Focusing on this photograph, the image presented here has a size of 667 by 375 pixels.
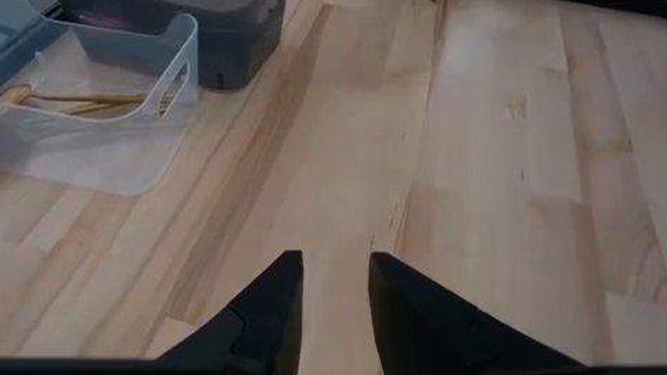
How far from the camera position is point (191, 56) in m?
0.360

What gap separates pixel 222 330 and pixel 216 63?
0.377 m

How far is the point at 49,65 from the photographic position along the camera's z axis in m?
0.424

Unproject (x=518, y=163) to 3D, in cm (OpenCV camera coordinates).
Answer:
(15.6, -2.0, 39.8)

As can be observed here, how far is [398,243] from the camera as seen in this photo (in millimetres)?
330

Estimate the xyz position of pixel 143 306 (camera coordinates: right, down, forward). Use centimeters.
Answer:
(-12.0, 7.6, 27.7)

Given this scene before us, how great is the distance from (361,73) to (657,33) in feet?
1.246

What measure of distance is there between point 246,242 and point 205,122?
5.22 inches

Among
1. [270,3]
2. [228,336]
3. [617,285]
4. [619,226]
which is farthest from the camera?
[270,3]

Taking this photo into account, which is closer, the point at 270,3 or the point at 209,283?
the point at 209,283

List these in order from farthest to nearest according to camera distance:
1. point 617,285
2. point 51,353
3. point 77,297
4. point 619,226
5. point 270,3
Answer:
1. point 270,3
2. point 619,226
3. point 617,285
4. point 77,297
5. point 51,353

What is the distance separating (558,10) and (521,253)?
396 millimetres

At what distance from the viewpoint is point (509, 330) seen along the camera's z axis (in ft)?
0.228

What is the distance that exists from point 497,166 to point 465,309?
1.112 feet

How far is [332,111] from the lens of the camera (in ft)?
1.375

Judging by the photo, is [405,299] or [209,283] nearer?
[405,299]

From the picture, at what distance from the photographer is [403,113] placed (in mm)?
428

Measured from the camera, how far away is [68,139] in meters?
0.305

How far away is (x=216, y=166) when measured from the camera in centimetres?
36.2

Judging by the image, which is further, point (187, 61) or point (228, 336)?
point (187, 61)

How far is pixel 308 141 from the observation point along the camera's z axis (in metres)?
0.391

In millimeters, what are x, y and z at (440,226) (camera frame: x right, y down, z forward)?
(78, 29, 344)

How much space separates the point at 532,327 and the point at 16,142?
1.230 feet
